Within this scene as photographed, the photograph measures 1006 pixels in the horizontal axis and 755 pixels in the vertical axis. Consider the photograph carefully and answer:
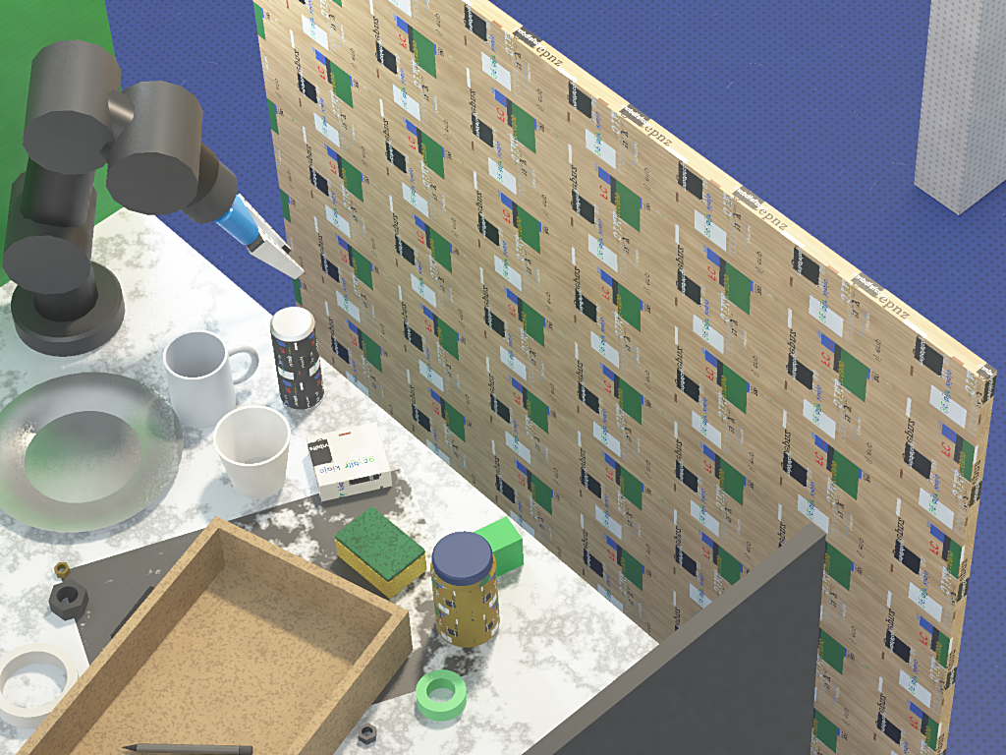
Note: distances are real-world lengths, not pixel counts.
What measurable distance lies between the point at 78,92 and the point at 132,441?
44.1cm

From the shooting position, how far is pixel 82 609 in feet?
11.116

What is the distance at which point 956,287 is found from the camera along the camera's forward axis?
192.99 inches

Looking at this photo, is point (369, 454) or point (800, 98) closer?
point (369, 454)

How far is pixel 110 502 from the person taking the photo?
3.487 m

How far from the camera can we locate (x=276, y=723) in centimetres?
329.0

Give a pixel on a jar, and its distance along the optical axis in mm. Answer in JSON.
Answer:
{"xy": [465, 589], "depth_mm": 3259}

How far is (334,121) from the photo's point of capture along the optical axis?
12.450ft

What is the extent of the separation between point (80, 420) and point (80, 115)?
0.416 m

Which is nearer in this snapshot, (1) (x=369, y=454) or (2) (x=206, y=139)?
(1) (x=369, y=454)

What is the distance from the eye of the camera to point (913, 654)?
341.0 cm

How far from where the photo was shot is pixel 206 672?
333.6 cm

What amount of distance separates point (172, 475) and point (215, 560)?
15.0 cm

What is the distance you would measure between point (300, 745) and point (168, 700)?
20.5 centimetres

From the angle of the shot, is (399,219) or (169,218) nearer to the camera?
(399,219)

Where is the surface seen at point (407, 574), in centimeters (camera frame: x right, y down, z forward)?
(-10.8, 22.2, 338.9)

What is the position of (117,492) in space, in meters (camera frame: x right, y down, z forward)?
(-0.450, 0.134, 3.502)

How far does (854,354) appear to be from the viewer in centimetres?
314.3

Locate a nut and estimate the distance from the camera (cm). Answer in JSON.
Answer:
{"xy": [67, 592], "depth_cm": 340.7}
